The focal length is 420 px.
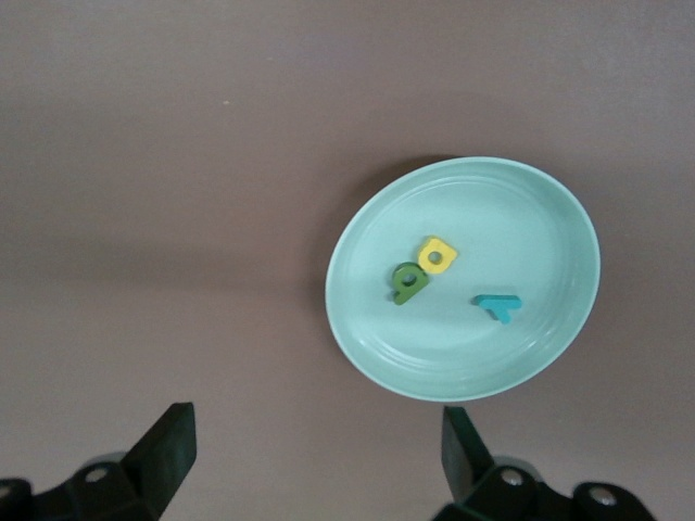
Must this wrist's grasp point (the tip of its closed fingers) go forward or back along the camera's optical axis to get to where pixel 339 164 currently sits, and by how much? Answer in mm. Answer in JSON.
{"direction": "forward", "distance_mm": 128}

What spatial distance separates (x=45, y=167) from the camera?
288 mm

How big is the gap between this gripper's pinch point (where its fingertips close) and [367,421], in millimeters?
241

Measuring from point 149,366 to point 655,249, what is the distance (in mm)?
422

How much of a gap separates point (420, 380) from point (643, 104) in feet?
0.844

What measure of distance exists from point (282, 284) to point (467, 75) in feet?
0.648

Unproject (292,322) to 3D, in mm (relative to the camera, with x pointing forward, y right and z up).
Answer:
(342, -47, -49)

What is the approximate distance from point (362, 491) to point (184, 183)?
0.341 metres

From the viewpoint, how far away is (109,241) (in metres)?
0.310

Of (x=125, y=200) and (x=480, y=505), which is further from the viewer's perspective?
(x=125, y=200)

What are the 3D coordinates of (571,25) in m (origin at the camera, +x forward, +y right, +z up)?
(0.261, 0.139, 0.149)

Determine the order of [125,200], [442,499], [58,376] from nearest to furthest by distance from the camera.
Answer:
[125,200] < [58,376] < [442,499]

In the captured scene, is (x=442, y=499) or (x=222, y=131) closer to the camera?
(x=222, y=131)

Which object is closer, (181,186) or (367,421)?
(181,186)

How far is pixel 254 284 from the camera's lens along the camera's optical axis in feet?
1.075

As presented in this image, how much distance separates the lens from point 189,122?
0.278 meters

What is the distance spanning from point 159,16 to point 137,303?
0.205m

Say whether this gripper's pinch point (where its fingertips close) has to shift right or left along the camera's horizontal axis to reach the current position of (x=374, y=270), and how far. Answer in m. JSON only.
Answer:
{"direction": "right", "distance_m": 0.029}

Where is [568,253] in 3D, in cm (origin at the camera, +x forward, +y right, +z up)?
(30.7, 16.1, 0.6)

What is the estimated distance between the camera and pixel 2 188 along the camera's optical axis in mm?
293

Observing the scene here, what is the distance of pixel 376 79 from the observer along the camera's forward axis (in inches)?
10.66

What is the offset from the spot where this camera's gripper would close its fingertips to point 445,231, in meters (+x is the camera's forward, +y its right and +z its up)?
(0.144, 0.081, 0.082)

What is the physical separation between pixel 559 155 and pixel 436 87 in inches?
3.98

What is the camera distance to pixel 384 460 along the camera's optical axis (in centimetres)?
40.8

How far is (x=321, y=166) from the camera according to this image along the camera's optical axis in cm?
29.2

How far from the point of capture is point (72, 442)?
390 mm

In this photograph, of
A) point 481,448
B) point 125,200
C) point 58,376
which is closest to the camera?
point 481,448
